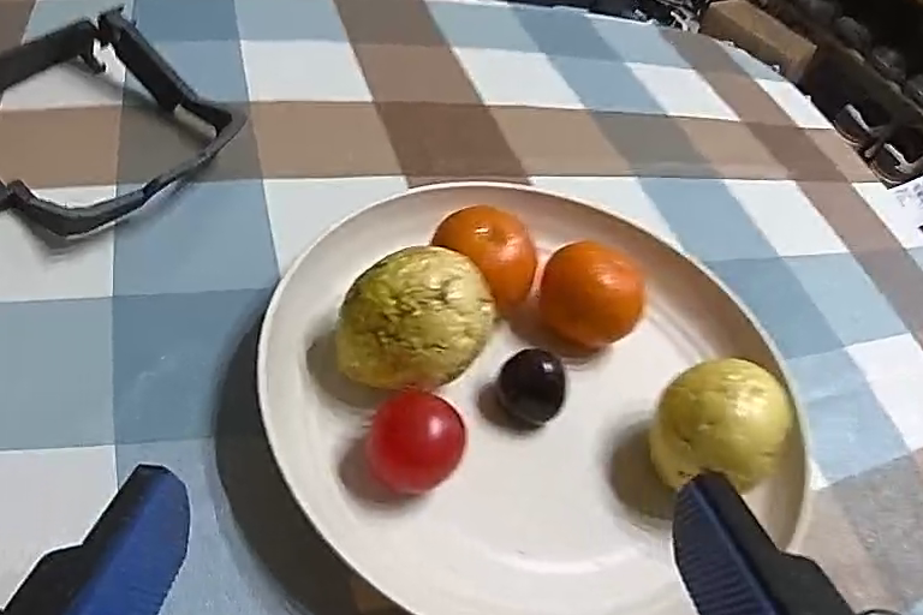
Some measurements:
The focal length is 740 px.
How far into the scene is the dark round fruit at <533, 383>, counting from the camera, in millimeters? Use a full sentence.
The estimated depth of the dark round fruit at <533, 383> from the camera is 282mm.
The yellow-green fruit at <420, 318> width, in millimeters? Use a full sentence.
The physical width of the yellow-green fruit at <420, 318> comes out to 57mm.
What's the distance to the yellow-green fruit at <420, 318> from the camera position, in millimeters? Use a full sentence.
The yellow-green fruit at <420, 318> appears at a camera distance of 257mm.
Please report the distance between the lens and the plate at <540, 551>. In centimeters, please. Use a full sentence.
The plate at <540, 551> has a depth from the camera of 25.4cm.
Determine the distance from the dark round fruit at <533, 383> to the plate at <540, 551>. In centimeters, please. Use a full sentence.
The estimated distance from the plate at <540, 551> to the dark round fruit at <533, 383> is 6.5cm.
